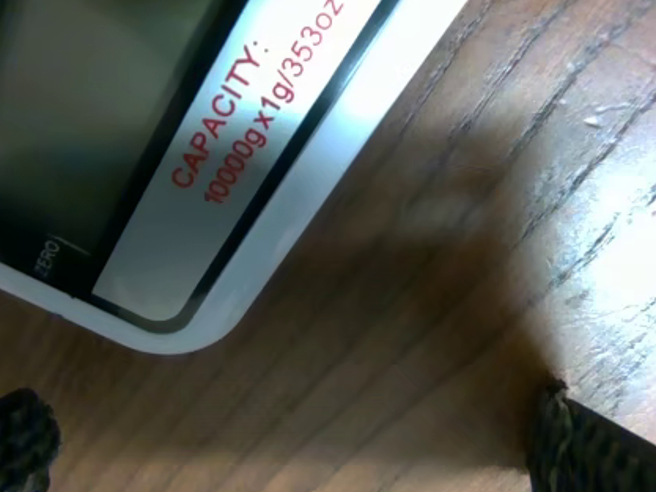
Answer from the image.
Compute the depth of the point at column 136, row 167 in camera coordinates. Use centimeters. approximately 6.3 centimeters
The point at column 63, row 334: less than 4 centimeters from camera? no
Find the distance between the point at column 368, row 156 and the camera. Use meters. approximately 0.080 meters
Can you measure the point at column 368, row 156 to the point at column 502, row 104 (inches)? approximately 0.8 inches
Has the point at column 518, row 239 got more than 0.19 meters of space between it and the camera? no
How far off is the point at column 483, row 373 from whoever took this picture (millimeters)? approximately 95 millimeters
